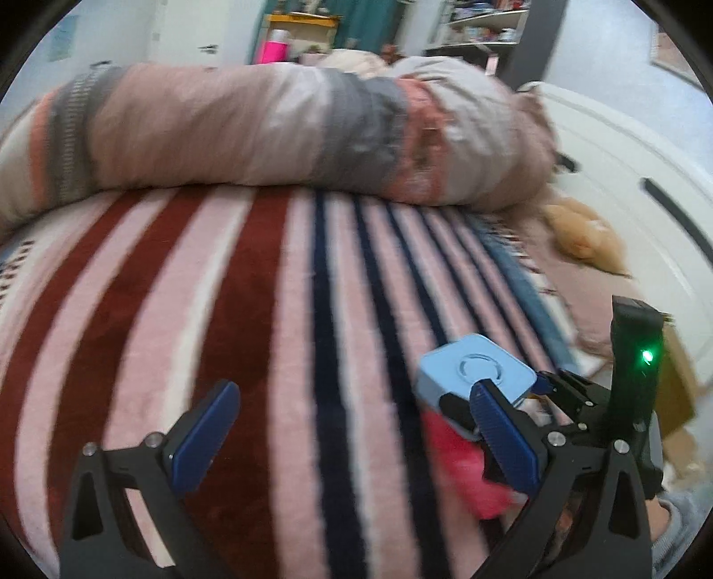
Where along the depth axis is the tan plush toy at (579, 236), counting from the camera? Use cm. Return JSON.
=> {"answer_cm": 42.9}
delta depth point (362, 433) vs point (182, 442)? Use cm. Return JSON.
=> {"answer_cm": 14.8}
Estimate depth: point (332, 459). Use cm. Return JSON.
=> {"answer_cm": 19.0}
